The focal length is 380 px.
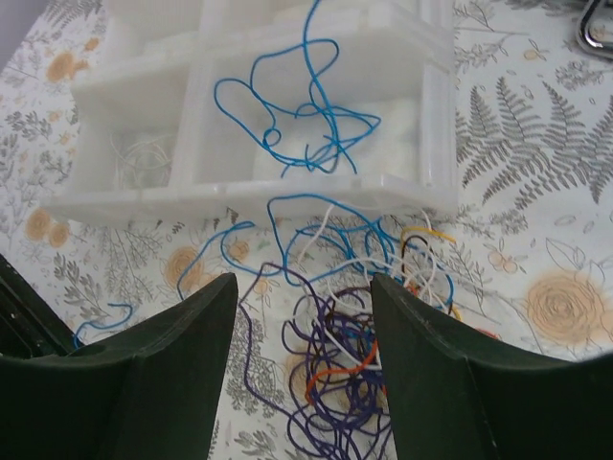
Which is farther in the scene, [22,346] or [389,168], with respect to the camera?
[22,346]

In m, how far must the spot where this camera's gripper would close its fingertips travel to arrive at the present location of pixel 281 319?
0.152

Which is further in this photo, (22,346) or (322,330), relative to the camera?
(22,346)

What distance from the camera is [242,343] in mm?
298

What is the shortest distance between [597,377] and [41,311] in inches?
18.37

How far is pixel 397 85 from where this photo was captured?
0.290m

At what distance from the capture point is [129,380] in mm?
60

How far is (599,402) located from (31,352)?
0.465 meters

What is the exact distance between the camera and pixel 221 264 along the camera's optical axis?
1.063 feet

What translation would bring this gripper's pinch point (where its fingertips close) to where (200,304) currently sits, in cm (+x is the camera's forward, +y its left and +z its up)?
(-4.3, 2.9, -0.1)

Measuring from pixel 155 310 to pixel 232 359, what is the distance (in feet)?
0.297

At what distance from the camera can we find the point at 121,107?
35.2 cm

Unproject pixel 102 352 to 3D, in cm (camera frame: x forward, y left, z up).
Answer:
(7.1, 3.9, -2.3)

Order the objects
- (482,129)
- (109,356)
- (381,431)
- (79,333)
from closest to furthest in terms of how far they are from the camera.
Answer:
(109,356), (381,431), (482,129), (79,333)

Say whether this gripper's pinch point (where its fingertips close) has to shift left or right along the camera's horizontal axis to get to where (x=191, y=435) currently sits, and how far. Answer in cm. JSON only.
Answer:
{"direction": "left", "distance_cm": 2.7}

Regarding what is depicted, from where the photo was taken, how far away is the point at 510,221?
0.255 m

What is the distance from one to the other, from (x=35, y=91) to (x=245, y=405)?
0.495 metres

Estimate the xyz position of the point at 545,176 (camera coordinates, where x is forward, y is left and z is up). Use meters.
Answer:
(0.255, -0.163, 0.039)

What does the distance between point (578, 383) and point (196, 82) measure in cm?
29.5

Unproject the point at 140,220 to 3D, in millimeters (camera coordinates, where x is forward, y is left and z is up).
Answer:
(352, 156, 13)

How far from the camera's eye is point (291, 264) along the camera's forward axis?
301 millimetres

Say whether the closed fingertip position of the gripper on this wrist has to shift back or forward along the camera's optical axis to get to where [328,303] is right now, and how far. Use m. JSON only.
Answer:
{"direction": "forward", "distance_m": 0.130}

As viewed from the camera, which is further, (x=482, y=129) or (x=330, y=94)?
(x=330, y=94)

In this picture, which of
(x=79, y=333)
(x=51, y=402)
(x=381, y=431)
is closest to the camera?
(x=51, y=402)

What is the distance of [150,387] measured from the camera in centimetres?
6.8

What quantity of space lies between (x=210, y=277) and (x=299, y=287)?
0.083 metres

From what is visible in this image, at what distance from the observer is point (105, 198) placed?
11.10 inches
